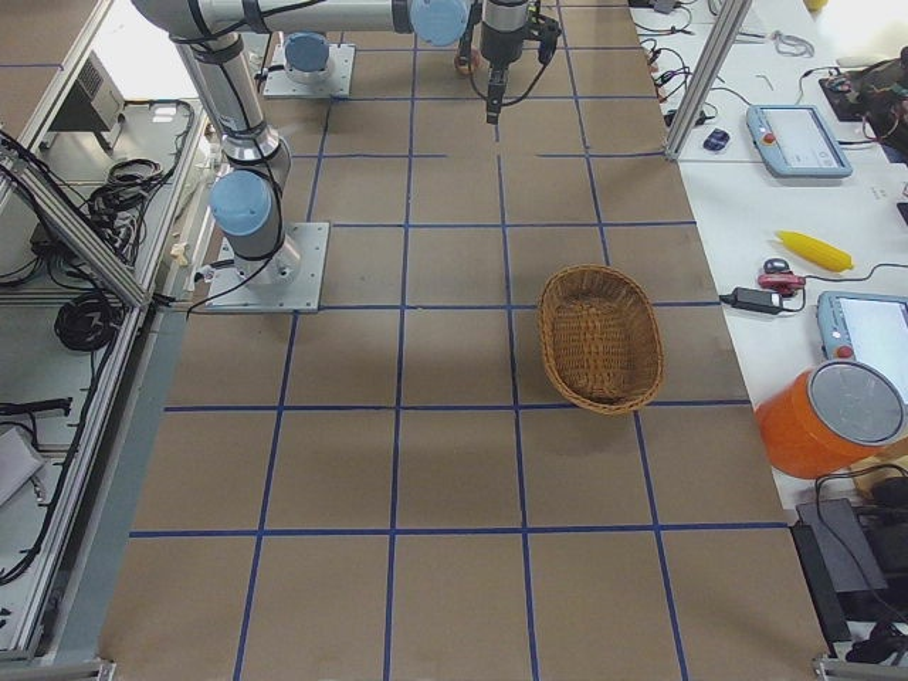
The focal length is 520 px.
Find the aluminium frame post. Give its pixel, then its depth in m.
(727, 33), 1.100 m
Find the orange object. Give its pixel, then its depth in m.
(832, 417), 0.912 m
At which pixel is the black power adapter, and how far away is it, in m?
(742, 295), 1.258 m
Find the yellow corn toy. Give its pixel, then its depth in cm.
(809, 250), 130.8 cm
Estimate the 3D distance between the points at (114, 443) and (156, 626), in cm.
123.0
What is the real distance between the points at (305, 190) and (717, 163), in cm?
116.7
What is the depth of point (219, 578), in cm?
91.1
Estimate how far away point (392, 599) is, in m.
0.89
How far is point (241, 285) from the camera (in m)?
1.18
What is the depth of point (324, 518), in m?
0.96
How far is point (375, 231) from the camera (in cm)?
129.0
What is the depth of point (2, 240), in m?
2.11
